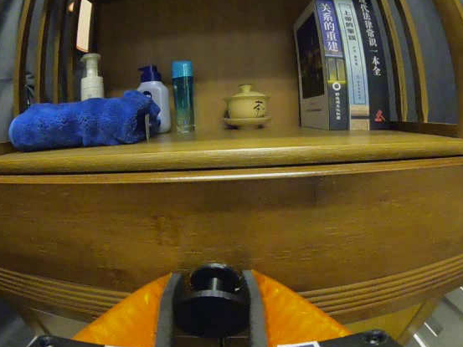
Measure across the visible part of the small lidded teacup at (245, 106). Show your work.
Real size ≈ 7.2 cm
Endpoints: (226, 106), (267, 106)
Apparent size = 267 − 226 = 41 px
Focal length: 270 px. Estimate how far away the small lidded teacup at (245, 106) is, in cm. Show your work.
Distance from the camera = focal length × real size ÷ apparent size = 270 × 7.2 ÷ 41 = 47.4 cm
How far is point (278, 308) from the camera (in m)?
0.10
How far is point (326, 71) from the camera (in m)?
0.35
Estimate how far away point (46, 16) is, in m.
0.33
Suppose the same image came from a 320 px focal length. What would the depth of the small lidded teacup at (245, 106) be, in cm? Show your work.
Distance from the camera = focal length × real size ÷ apparent size = 320 × 7.2 ÷ 41 = 56.2 cm
